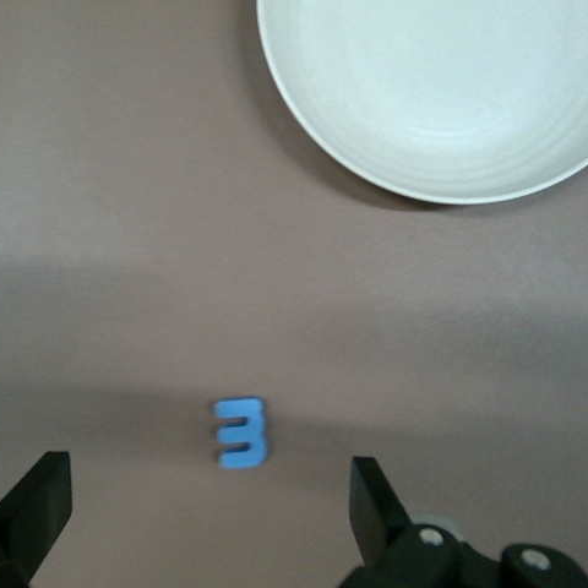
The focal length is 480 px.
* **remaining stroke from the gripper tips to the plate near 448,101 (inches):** 3.7
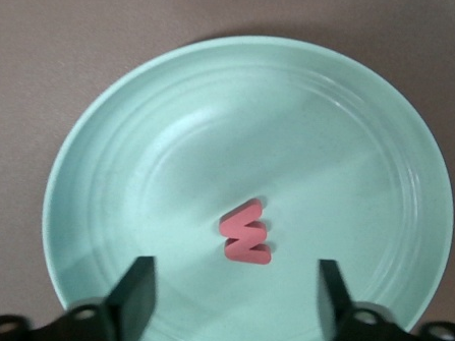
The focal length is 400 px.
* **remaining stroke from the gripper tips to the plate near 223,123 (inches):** 1.6
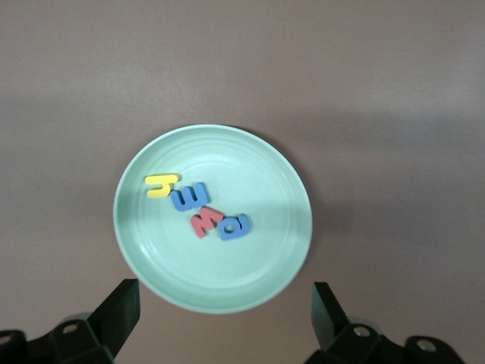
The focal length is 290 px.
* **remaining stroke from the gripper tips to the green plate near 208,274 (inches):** 6.3
